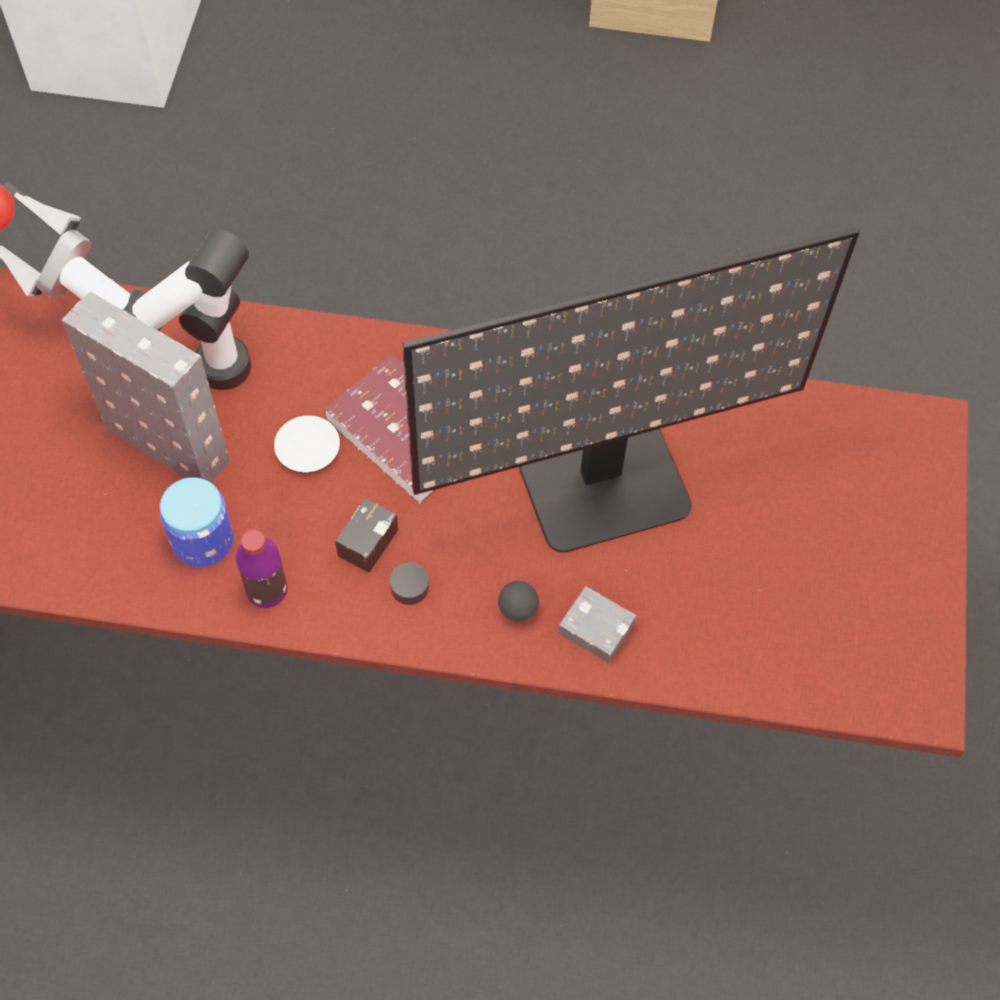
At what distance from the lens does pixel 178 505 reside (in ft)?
6.75

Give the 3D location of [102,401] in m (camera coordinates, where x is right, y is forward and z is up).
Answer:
(-0.564, 2.156, 0.140)

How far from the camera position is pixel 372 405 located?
7.324 feet

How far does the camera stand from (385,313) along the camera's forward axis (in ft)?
10.75

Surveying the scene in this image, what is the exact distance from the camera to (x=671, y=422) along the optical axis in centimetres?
209.3

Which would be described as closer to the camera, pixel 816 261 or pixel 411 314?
pixel 816 261

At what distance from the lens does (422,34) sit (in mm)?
3669

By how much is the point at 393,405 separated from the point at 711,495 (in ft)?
1.58

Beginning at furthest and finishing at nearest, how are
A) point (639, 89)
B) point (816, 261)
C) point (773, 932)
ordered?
point (639, 89) > point (773, 932) > point (816, 261)

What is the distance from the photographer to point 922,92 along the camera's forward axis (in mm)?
3606

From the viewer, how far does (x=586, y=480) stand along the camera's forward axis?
218.6 centimetres

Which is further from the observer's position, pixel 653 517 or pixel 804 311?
pixel 653 517

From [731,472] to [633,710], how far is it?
2.526 feet

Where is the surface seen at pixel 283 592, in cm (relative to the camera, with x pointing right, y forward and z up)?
(-29.9, 210.1, -12.8)

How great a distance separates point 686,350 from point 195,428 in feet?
2.20

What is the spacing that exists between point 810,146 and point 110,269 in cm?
161.4

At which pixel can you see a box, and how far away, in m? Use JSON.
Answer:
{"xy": [597, 624], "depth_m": 2.072}

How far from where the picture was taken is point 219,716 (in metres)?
2.83
